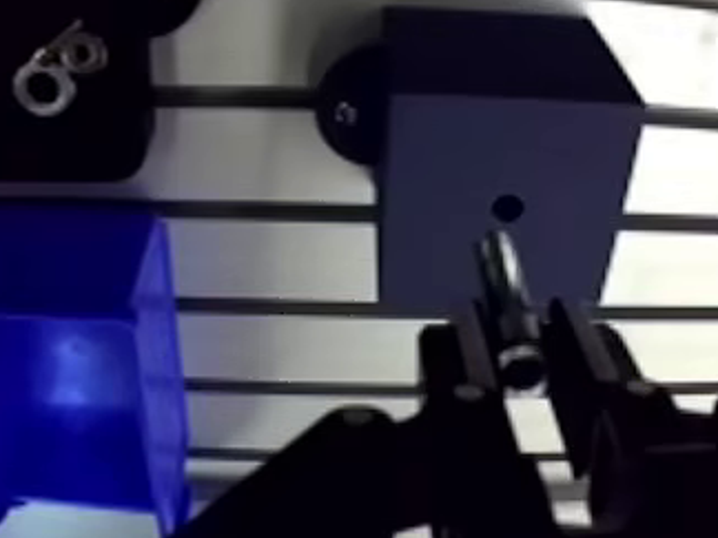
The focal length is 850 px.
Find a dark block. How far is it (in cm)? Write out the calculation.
Location: (517, 109)
Endpoints: (387, 160), (631, 167)
Size in the image = √((631 − 387)² + (167 − 160)²) = 244 px
Real size ≈ 7.3 cm
Distance from the camera = focal length × real size ÷ size in the image = 850 × 7.3 ÷ 244 = 25.4 cm
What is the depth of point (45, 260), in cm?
29.9
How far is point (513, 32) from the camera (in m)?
0.27
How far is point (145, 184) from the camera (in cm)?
32.7
